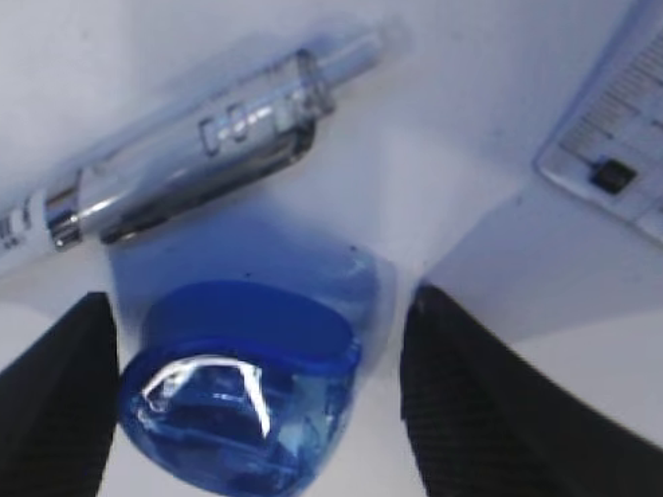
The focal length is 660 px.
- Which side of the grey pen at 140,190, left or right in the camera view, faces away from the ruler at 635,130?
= left
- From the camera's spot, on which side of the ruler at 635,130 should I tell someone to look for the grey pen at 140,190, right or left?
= left
